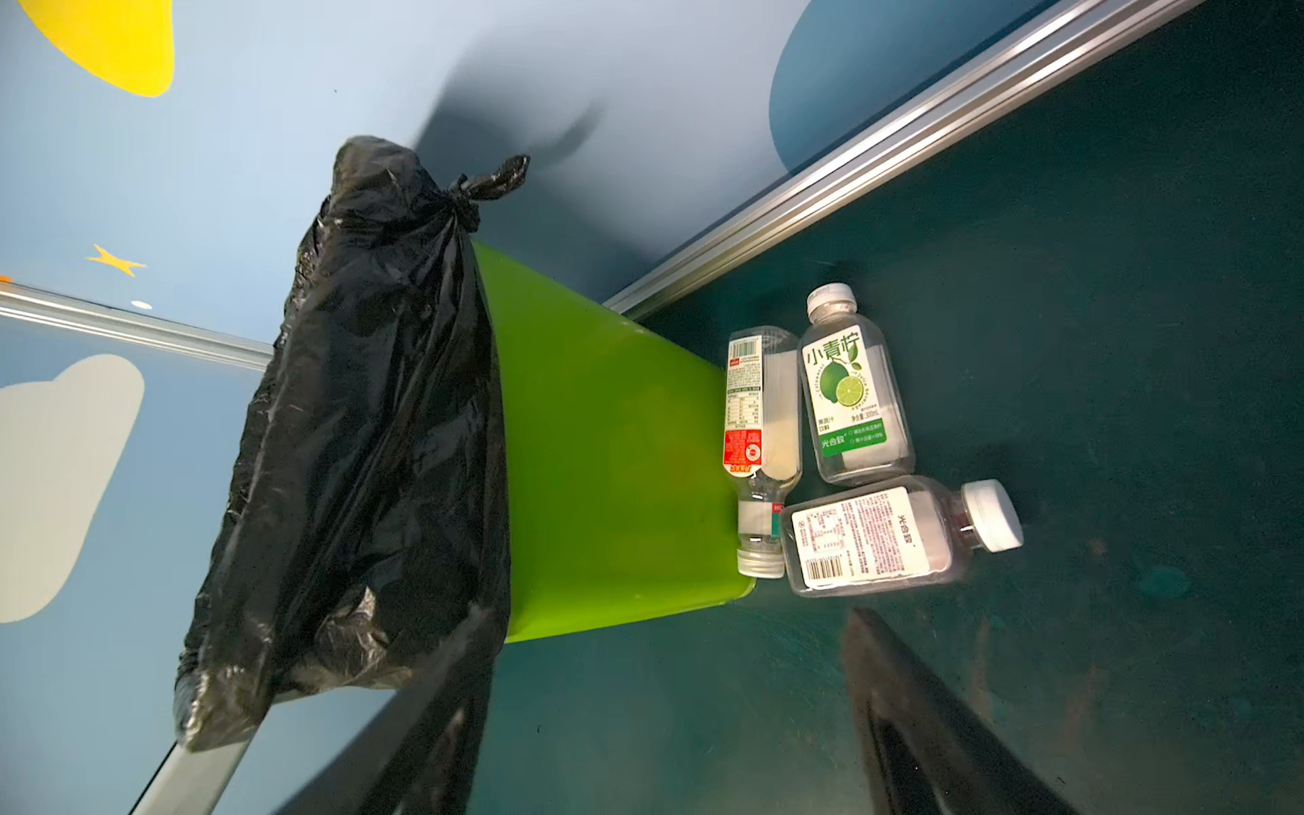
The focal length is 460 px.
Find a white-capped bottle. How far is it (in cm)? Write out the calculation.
Pixel: (849, 383)
Opposite edges: (824, 285), (870, 480)
Size in the image = √((870 − 824)² + (480 − 285)²) = 200 px
Real size ≈ 16.0 cm
Distance = focal length × real size / size in the image = 460 × 16.0 / 200 = 36.8 cm
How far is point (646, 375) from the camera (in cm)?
40.8
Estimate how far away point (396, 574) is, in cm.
20.8
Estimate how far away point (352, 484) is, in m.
0.20
